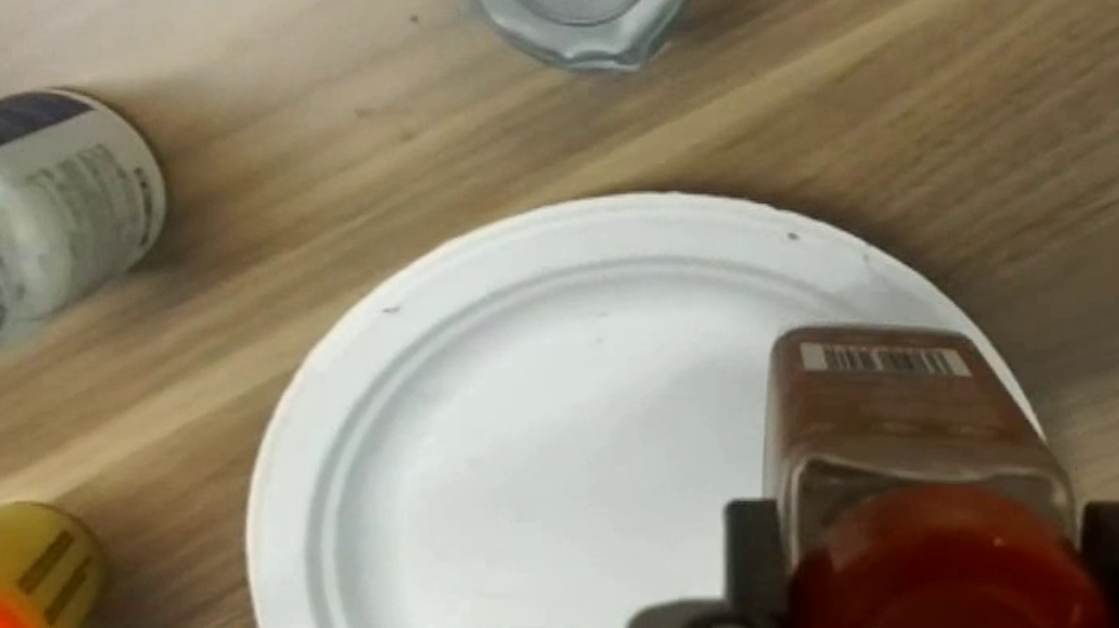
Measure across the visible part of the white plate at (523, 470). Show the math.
True span ≈ 18.9 cm
Edges: (257, 616), (867, 244)
Span in pixels = √((867 - 257)² + (616 - 244)²) = 714 px
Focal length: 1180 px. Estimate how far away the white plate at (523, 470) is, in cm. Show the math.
Distance from the camera = focal length × true span / span in pixels = 1180 × 18.9 / 714 = 31.2 cm
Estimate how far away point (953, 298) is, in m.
0.307
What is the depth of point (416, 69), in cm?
28.1
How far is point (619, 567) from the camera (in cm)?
33.5
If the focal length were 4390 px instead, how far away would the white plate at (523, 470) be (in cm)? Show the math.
Distance from the camera = focal length × true span / span in pixels = 4390 × 18.9 / 714 = 116.2 cm
